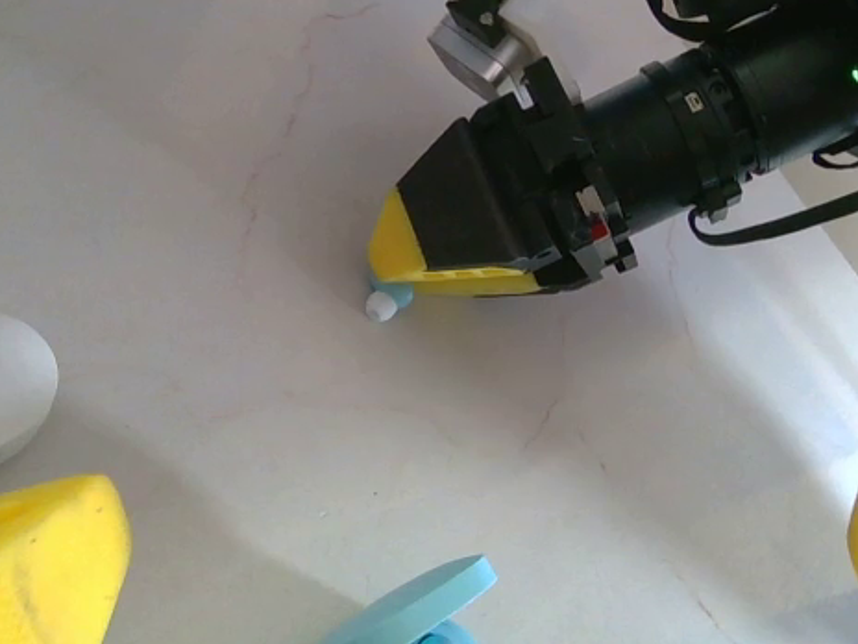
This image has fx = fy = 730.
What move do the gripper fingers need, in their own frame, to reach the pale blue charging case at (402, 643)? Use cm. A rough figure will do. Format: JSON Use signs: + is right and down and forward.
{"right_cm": -2, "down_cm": 10, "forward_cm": 5}
